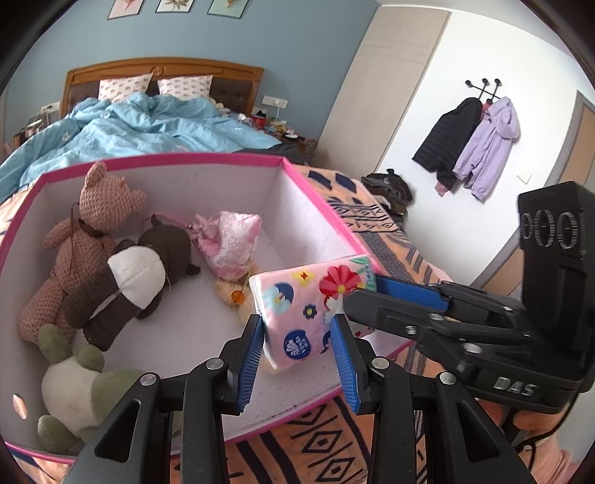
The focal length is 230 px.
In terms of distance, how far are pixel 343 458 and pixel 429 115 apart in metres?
1.872

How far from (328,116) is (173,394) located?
2.558m

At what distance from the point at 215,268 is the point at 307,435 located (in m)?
0.176

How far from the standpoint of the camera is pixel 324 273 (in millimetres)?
127

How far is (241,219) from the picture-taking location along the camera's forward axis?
202 mm

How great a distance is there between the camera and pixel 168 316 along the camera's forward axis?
0.182m

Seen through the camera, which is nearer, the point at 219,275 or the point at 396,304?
the point at 396,304

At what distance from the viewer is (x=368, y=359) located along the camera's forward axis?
0.268ft

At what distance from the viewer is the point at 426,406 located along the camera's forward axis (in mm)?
61

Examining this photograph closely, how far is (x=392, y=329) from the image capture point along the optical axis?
0.100m

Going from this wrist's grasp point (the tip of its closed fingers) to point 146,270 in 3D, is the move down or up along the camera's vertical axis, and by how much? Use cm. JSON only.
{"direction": "up", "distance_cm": 2.9}

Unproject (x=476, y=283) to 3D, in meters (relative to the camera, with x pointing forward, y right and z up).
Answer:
(1.145, 1.134, -0.130)

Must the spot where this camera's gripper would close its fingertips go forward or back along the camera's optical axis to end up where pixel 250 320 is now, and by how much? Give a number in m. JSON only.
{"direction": "back", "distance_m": 0.020}

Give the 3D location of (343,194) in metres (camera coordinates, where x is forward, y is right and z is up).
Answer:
(0.492, 0.098, 0.154)

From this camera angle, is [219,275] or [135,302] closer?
[135,302]

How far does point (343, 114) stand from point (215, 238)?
7.371 ft

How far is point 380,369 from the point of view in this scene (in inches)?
2.87

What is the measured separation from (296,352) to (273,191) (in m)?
0.214

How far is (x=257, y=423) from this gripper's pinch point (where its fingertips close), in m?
0.101

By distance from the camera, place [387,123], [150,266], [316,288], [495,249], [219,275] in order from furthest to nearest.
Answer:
[387,123]
[495,249]
[219,275]
[150,266]
[316,288]

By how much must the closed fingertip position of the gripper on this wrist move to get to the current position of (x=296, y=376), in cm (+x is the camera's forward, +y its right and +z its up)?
(6.1, -0.3, -6.9)

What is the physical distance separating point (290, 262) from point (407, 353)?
0.622 ft

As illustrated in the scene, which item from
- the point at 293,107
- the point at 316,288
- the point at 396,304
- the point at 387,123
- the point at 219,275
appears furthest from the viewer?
the point at 293,107

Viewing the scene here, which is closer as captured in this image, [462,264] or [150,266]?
[150,266]

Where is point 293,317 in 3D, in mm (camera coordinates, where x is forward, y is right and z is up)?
(115, -3, -28)

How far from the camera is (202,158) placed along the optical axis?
0.208m

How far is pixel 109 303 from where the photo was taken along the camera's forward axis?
0.116 meters
